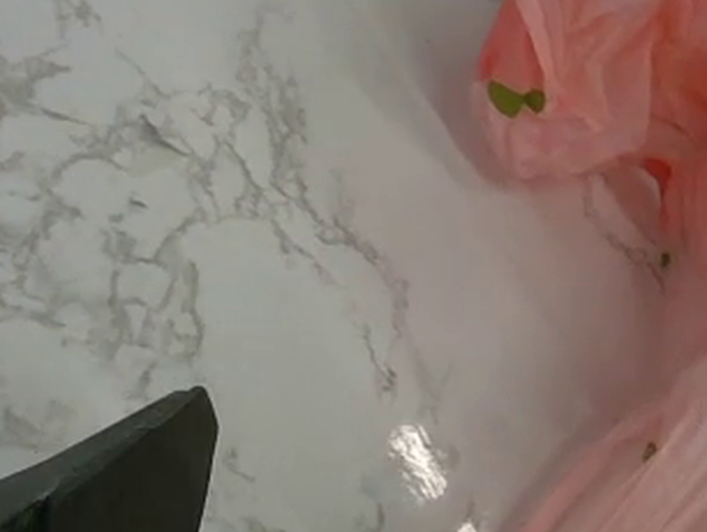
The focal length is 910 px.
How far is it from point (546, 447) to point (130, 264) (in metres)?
0.157

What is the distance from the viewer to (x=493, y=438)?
1.030ft

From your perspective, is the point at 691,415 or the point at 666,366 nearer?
the point at 691,415

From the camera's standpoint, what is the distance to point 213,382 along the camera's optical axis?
10.95 inches

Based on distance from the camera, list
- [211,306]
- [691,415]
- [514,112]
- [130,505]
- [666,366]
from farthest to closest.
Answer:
[666,366] → [514,112] → [211,306] → [691,415] → [130,505]

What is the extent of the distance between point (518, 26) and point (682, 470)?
6.38 inches

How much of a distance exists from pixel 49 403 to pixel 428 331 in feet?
0.421

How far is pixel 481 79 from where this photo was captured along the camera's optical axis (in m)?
0.342

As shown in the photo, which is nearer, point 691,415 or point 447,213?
point 691,415

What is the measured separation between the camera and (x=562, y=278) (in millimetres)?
367

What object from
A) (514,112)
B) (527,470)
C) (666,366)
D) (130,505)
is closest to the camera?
(130,505)

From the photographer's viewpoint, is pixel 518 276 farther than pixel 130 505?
Yes

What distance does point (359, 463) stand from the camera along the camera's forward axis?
28.7 cm

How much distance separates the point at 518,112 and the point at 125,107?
0.139m

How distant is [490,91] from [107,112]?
5.32 inches

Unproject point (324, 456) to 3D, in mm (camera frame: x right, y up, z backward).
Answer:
(-8, -59, -283)

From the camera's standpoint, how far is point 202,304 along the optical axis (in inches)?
11.38

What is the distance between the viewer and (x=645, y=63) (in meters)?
0.335

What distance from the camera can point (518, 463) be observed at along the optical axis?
12.35 inches

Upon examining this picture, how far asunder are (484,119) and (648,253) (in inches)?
4.38

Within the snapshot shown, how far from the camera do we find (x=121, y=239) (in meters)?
0.288

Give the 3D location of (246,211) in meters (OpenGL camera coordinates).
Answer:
(-0.035, 0.018, -0.313)

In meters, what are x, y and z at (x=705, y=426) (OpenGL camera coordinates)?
(0.109, -0.050, -0.267)
